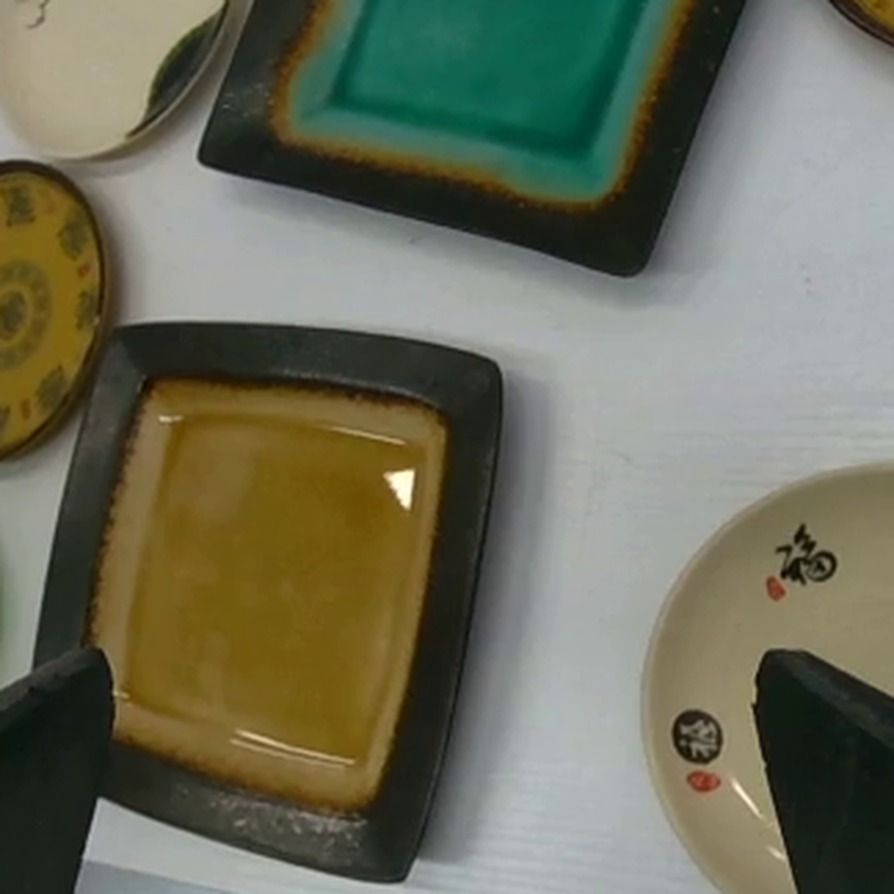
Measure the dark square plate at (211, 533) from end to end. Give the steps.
Physical span ~ 19.9 cm
Opposite edges: (215, 837), (307, 329)
Apparent span = sqrt((307 - 215)**2 + (837 - 329)**2) = 516 px
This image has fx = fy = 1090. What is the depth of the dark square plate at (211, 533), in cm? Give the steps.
Depth = focal length * physical span / apparent span = 1090 * 19.9 / 516 = 42.0 cm
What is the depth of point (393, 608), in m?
0.41
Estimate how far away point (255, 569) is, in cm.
43.8
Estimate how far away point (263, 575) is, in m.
0.44
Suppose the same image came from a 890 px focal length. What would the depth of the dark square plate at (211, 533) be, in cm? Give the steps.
Depth = focal length * physical span / apparent span = 890 * 19.9 / 516 = 34.3 cm
